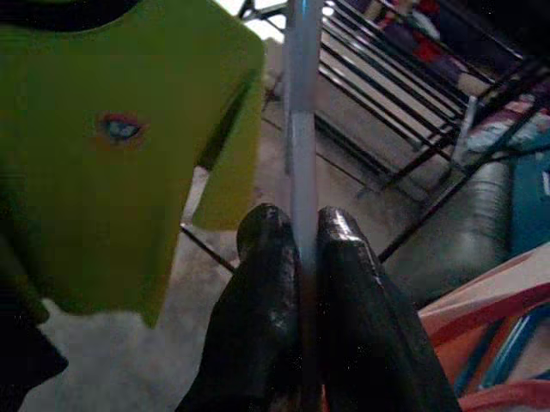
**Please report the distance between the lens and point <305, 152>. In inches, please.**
3.5 in

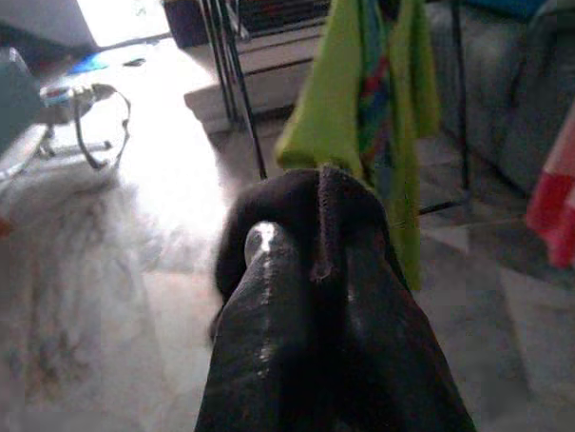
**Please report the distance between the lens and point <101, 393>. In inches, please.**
31.9 in

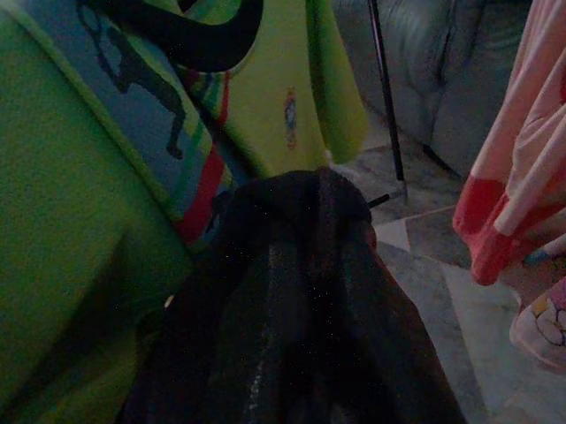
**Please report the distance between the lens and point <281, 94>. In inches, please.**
9.5 in

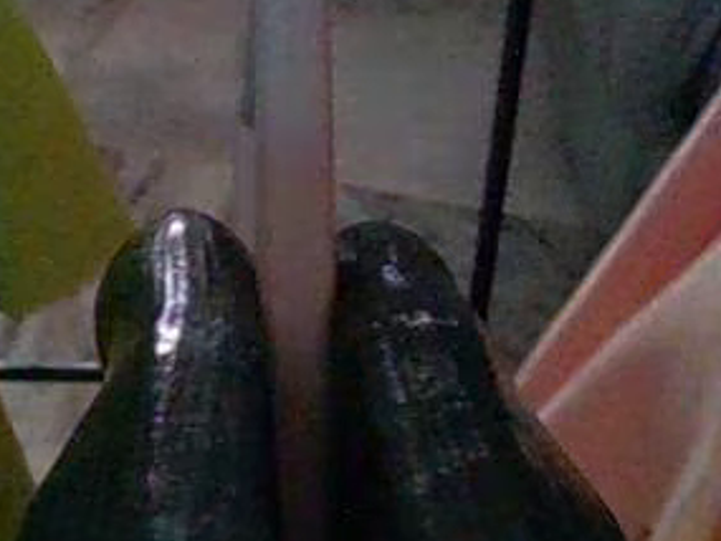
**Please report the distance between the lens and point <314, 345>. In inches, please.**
3.2 in

